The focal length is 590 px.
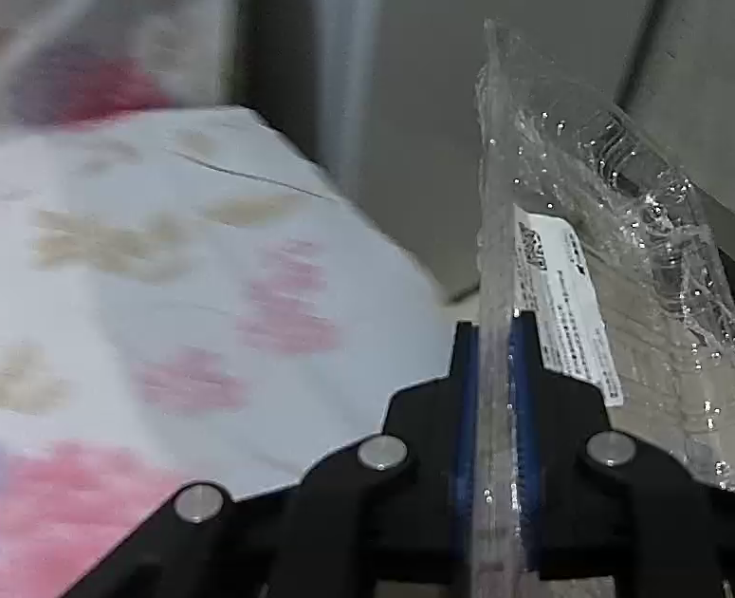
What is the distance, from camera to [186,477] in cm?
20.8

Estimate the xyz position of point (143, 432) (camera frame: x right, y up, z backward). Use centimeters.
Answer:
(-9.1, -5.5, -21.9)

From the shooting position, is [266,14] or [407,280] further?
[266,14]

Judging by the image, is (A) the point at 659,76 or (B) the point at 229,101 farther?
(A) the point at 659,76

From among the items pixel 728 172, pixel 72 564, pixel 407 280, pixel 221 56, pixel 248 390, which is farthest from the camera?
pixel 728 172

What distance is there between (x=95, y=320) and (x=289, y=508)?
0.711 ft

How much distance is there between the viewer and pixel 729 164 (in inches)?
31.52

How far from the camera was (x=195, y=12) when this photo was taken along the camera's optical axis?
1.320ft

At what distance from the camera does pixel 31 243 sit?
0.293 meters

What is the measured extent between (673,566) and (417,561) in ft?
0.103

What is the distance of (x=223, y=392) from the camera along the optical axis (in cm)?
23.5

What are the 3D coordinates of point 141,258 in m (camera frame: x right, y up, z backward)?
(-0.118, 0.017, -0.289)

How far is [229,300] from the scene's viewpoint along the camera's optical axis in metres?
0.269

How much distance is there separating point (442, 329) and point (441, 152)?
1.460 ft

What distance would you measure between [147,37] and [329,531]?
1.426ft

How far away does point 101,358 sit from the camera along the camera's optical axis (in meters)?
0.243

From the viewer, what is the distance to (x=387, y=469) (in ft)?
0.263
